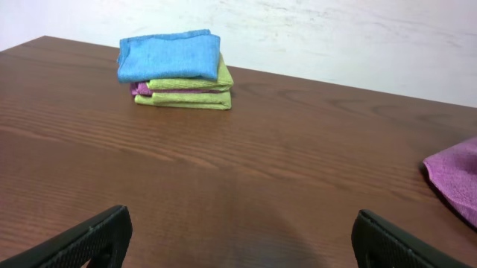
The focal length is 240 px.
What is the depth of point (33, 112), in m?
0.374
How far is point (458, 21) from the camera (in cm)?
53.5
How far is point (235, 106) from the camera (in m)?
0.463
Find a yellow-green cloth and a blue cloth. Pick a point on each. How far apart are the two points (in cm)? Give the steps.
Yellow-green cloth: at (203, 100), depth ≈ 42.9 cm
Blue cloth: at (176, 55), depth ≈ 40.8 cm
Gap in the image plane ≈ 8.5 cm
Depth gap = 42.9 − 40.8 = 2.1 cm
Straight-line distance = √(gap in the image plane² + depth gap²) = √(8.5² + 2.1²) = 8.8 cm
